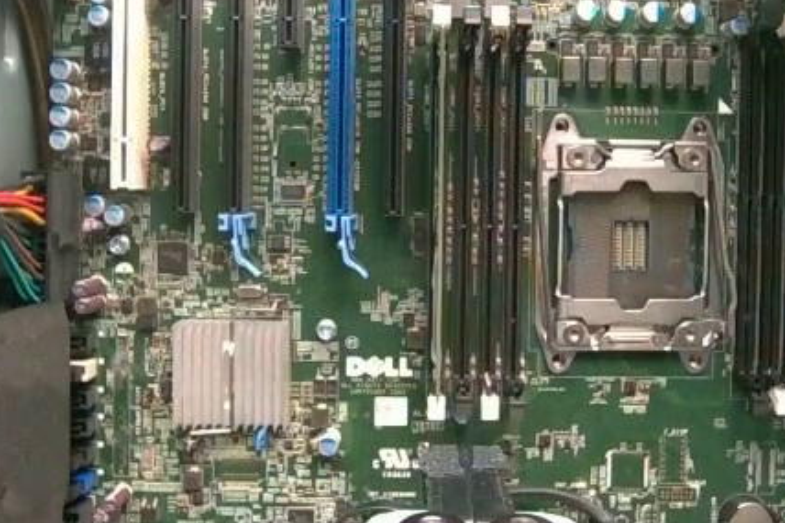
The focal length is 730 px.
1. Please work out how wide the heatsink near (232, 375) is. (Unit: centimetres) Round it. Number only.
4
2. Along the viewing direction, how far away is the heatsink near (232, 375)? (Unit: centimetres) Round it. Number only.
28
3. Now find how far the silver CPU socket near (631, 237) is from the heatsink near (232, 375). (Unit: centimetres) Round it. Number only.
17
